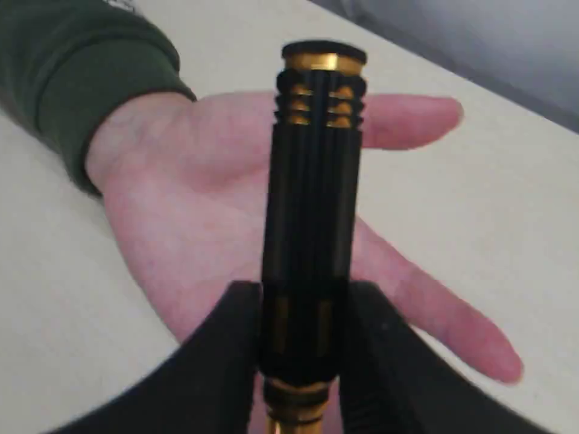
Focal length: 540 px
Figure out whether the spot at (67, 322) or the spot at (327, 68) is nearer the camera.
the spot at (327, 68)
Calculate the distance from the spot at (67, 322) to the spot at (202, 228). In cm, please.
17.2 cm
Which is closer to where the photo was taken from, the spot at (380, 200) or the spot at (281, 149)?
the spot at (281, 149)
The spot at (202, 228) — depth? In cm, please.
19.8 cm
